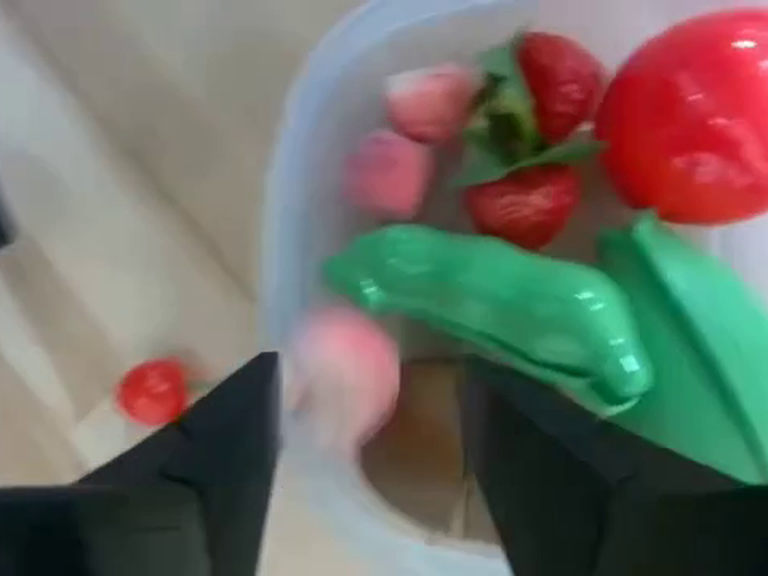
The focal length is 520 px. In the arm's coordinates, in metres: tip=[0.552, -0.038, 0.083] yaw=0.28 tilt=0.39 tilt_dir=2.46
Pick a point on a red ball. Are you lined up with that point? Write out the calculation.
Red ball: pixel (719, 111)
Where the gripper would land: (402, 348)
Error right in the picture ≈ 0.072 m
Error up in the picture ≈ 0.058 m
Picture right, in the arm's axes = (cos(yaw), sin(yaw)) = (cos(0.28), sin(0.28)) = (0.961, 0.276)
Picture up, in the arm's axes = (-sin(yaw), cos(yaw)) = (-0.276, 0.961)
Move = error right × picture right + error up × picture up = 0.072 × (0.961, 0.276) + 0.058 × (-0.276, 0.961) = (0.053, 0.076) m
Goal = tip + move = (0.552, -0.038) + (0.053, 0.076) = (0.605, 0.038) m
Length of the move = √(0.053² + 0.076²) = 0.093 m
Lined up (within 0.02 m)? 0.093 ≥ 0.02, so no
